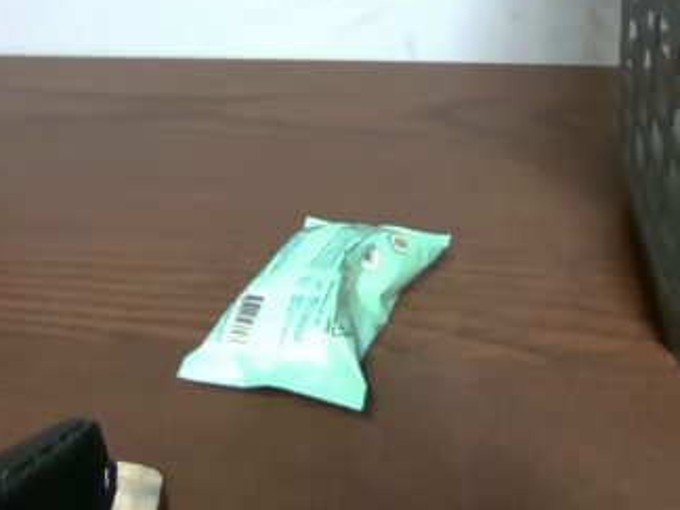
Which is more close to camera, the spot at pixel <471, 420> or the spot at pixel <347, 210>? The spot at pixel <471, 420>
Is the spot at pixel <103, 223> more than 300 millimeters from where the picture was taken? Write 1 for yes and 0 for no. 1
How far apart, point to point, are the spot at pixel <303, 416> and the spot at pixel <471, 420>? 74 millimeters
I'd like the distance from the camera to the spot at pixel <477, 137>. 492 millimeters
If I drew a straight line from the spot at pixel <347, 210> to the spot at pixel <477, 137>, how long would it be? 129 millimeters
